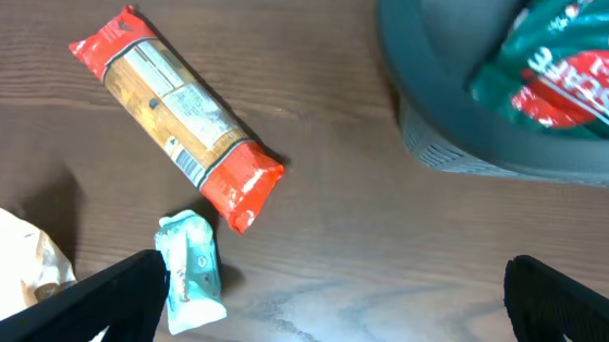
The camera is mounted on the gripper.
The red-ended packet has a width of seventy-nine millimetres.
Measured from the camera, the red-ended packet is three hundred seventy-six millimetres away.
